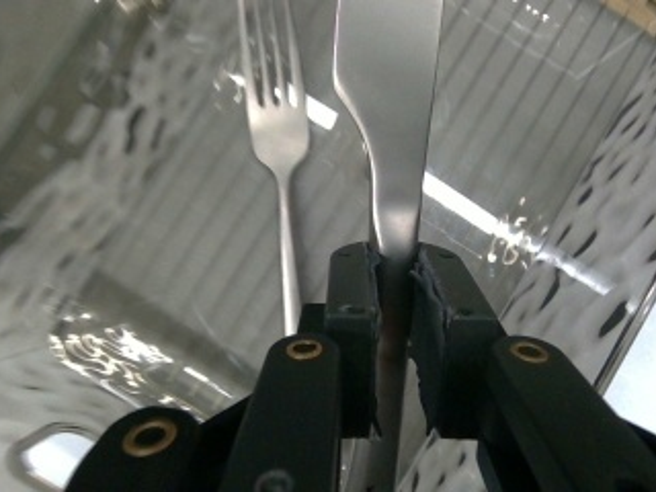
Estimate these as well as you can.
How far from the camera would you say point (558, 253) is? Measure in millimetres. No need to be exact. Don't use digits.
One hundred sixty-two millimetres.
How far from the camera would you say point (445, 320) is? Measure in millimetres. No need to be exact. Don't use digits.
Seventy-one millimetres.
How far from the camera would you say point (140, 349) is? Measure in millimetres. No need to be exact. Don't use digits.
One hundred seventy-seven millimetres.
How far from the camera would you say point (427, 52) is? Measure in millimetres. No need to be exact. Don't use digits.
Eighty-four millimetres.
